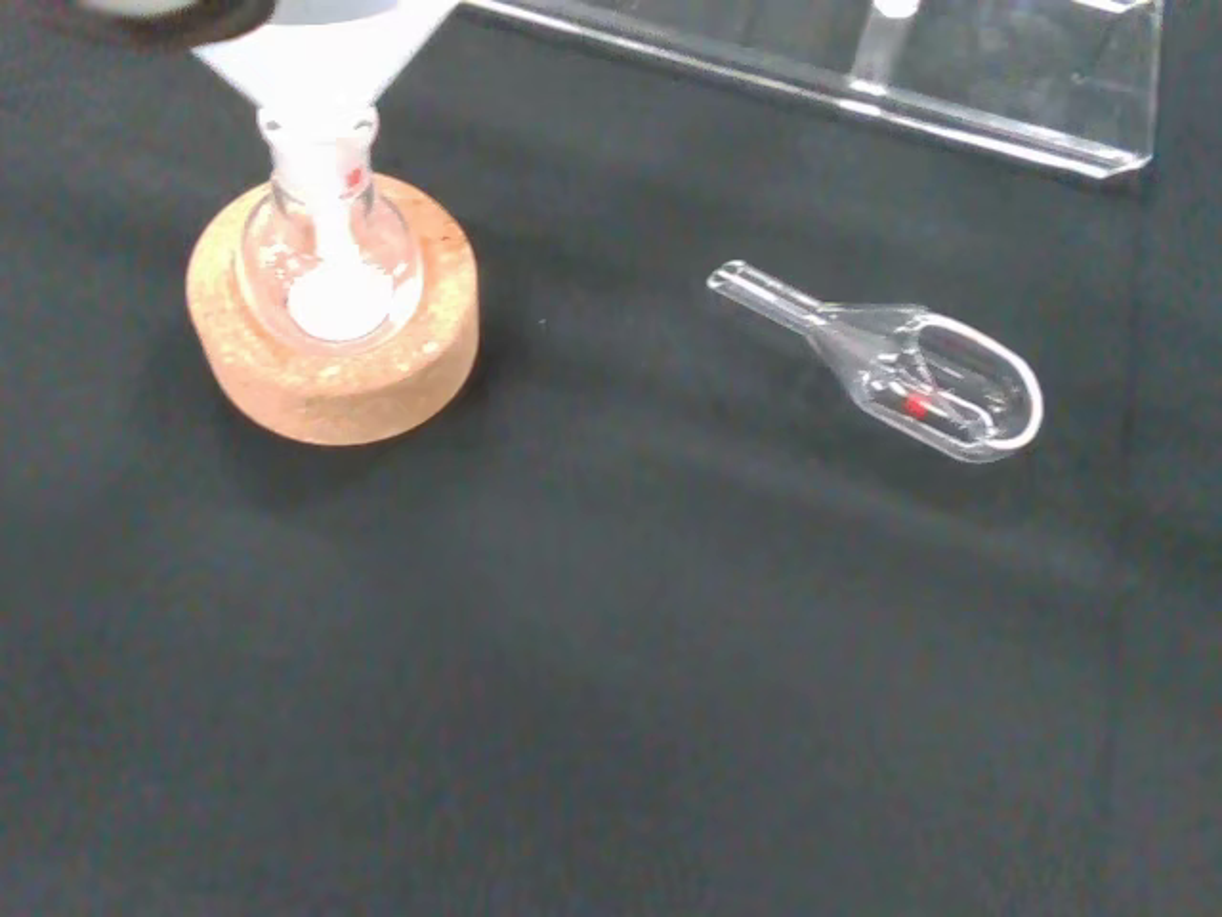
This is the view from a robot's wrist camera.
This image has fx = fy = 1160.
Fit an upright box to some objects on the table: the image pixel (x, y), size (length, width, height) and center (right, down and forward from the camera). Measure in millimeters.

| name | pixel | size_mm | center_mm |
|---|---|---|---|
| clear glass scoop | [927, 375] | [108, 31, 25] | [79, -34, 357] |

